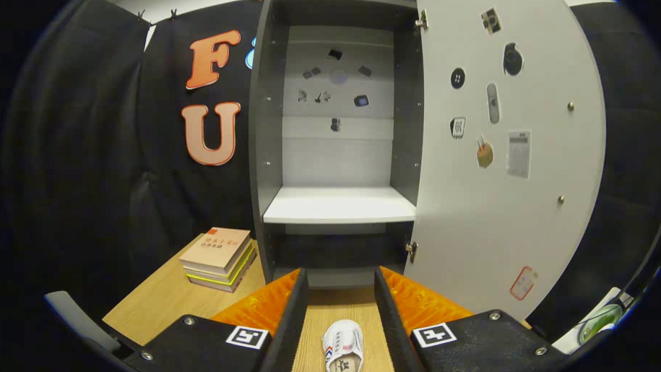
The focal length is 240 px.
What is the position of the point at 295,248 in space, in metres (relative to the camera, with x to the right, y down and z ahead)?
(-0.100, 0.205, 0.655)

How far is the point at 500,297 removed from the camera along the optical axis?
0.203 metres

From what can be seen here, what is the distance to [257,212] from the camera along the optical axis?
43.0 centimetres

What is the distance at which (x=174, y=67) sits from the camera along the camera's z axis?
0.790 metres

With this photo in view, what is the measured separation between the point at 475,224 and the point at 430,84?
30.2 cm

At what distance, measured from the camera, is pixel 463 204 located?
30.8cm

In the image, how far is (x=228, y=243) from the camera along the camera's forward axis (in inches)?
26.33

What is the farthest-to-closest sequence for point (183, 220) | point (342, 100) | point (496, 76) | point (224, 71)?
point (183, 220)
point (224, 71)
point (342, 100)
point (496, 76)

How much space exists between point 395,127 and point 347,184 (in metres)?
0.251

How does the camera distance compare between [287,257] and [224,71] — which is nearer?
[287,257]

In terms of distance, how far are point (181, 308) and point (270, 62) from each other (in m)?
0.755

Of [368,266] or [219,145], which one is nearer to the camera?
[368,266]

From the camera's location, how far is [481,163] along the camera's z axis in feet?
0.865

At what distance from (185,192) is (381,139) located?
2.863ft

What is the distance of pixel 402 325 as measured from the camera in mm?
80

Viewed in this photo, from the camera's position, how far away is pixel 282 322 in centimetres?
8.7

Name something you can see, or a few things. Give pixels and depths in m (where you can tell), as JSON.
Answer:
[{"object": "wooden table", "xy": [163, 308]}, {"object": "small white shoe", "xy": [343, 352]}, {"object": "white shelf", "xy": [340, 203], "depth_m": 0.544}, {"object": "shoe cabinet", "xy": [337, 120], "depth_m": 0.691}]

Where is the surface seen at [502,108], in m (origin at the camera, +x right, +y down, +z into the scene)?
(0.200, -0.101, 0.209)
